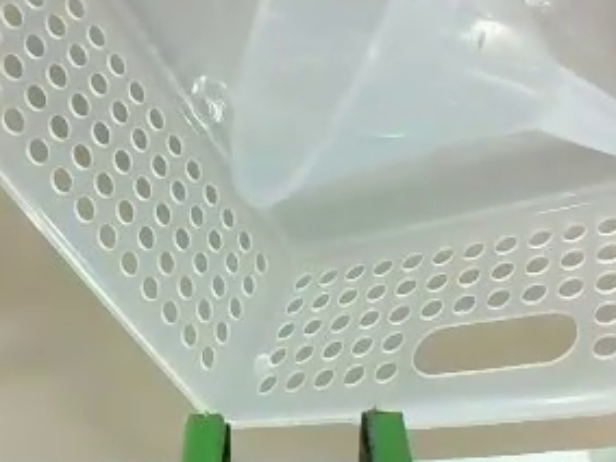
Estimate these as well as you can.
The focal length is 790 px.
**Based on this photo, what's the distance between the spot at pixel 571,245 and the spot at pixel 183,27?
[A] 150mm [B] 72mm [C] 35mm [D] 17mm**
[A]

**Any idea how far the spot at pixel 460,297 is from the spot at pixel 506,450?
[A] 52mm [B] 244mm [C] 87mm [D] 146mm**
[D]

**Next: depth of the spot at pixel 506,450 minus depth of the spot at pixel 183,27.
[A] 1103mm [B] 231mm [C] 504mm [D] 105mm**
[D]

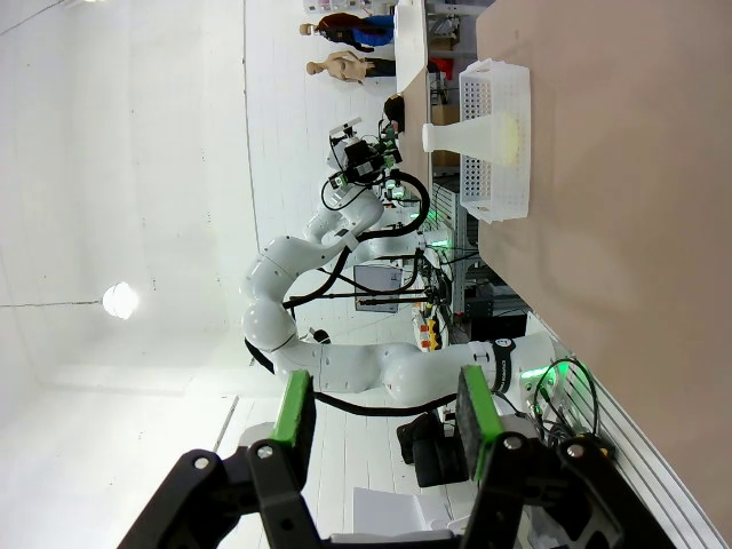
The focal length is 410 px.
**Based on this photo, what's the distance between the spot at pixel 160,268 and the flask at 469,136?
[A] 1881mm [B] 4467mm [C] 2899mm [D] 6883mm**
[B]

**Any idea how far the spot at pixel 671,237 is from the spot at pixel 240,176?
[A] 520mm [B] 2096mm [C] 4209mm [D] 1044mm**
[C]

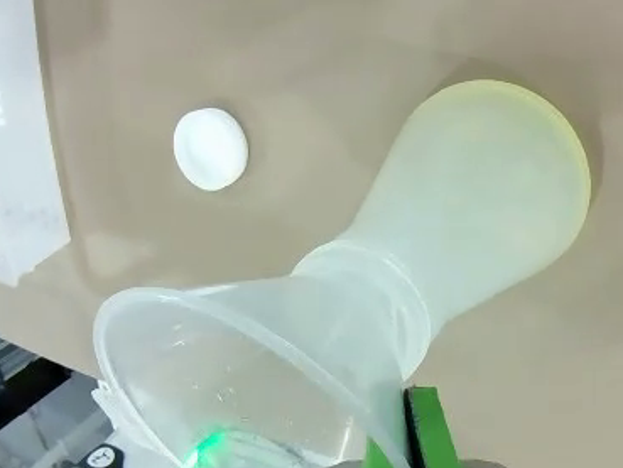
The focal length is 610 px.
**Based on this photo, what's the distance between the spot at pixel 181,53 and the solution at 512,120?
[A] 107mm [B] 231mm**
[B]

**Any idea how far the spot at pixel 466,345 is from the spot at pixel 237,465?
[A] 641mm [B] 1064mm [C] 232mm [D] 386mm**
[C]

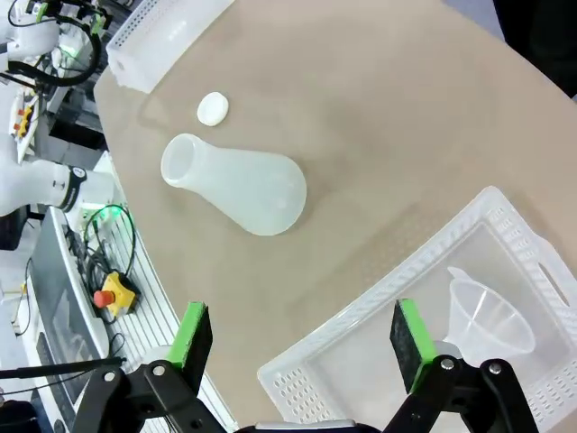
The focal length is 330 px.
**Based on this photo, what's the distance between the spot at pixel 547,177 and the spot at pixel 320,409?
[A] 214mm [B] 358mm [C] 1000mm [D] 598mm**
[B]

**Any idea how far the spot at pixel 331,26 is from the spot at pixel 115,312?
[A] 1259mm [B] 743mm**
[B]

